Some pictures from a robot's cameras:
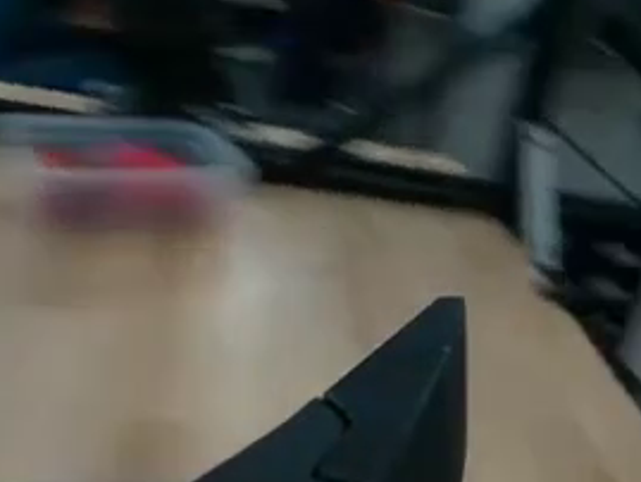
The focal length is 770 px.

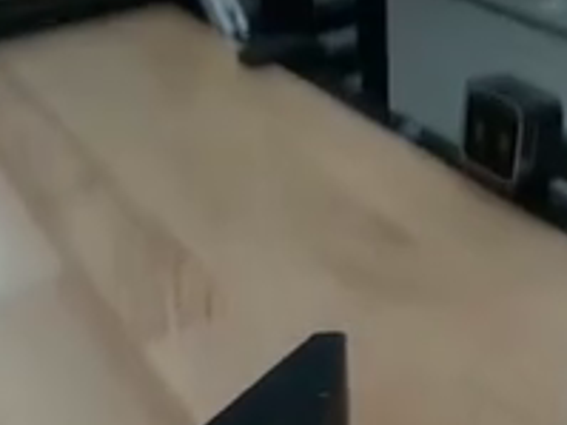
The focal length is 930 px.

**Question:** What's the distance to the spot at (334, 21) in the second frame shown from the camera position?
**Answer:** approx. 88.1 cm

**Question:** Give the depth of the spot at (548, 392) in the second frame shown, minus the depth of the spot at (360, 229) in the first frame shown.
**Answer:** -40.4 cm

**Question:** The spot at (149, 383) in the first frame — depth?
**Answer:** approx. 48.1 cm

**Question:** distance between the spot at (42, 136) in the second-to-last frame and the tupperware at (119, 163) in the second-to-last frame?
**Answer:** approx. 7.4 cm

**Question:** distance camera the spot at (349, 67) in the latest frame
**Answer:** approx. 85.4 cm

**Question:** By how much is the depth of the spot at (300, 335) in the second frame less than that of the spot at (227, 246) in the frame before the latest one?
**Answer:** 27.2 cm

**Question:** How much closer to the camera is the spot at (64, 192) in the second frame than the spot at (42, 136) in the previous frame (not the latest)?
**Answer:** 17.0 cm

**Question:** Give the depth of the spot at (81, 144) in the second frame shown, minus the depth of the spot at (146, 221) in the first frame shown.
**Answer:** -10.4 cm

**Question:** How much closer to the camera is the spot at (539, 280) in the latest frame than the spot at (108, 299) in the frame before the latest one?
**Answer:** 16.0 cm

